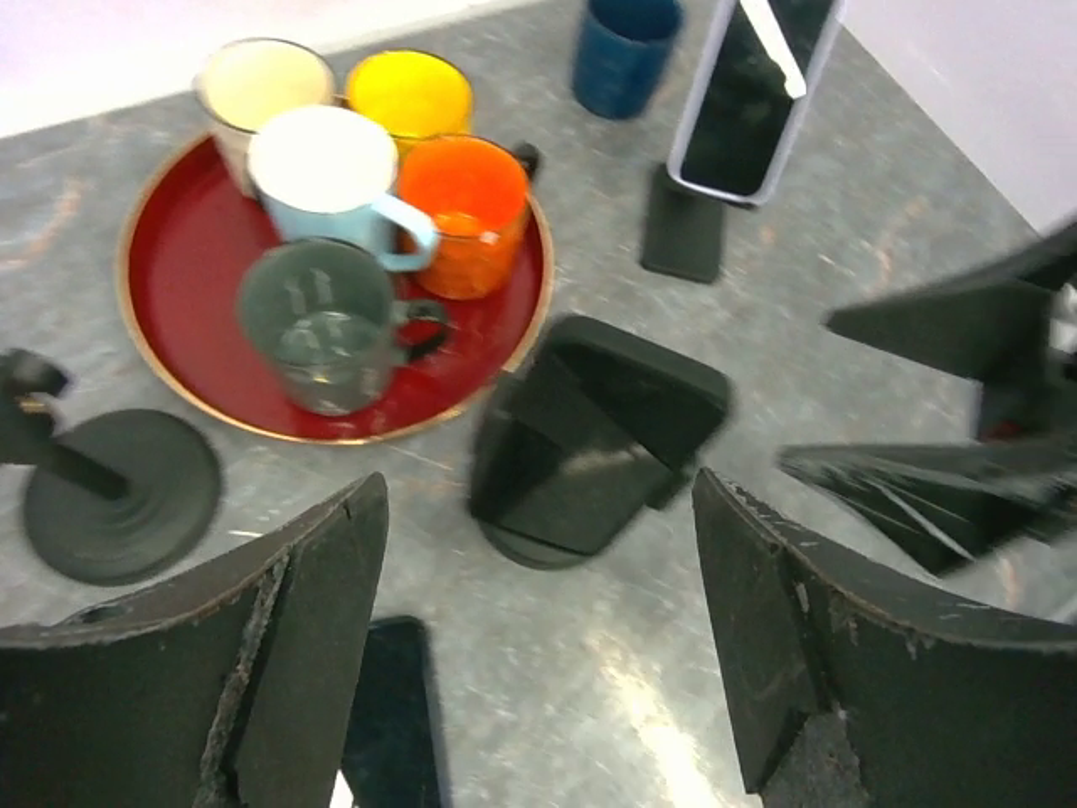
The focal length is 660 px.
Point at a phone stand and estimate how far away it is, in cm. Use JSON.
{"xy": [122, 500], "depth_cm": 39.6}
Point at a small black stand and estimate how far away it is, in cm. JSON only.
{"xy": [685, 219], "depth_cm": 56.5}
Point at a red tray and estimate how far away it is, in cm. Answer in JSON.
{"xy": [196, 234], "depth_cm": 49.2}
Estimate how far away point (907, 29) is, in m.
0.700
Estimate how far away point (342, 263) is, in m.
0.414
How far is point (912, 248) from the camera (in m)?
0.603
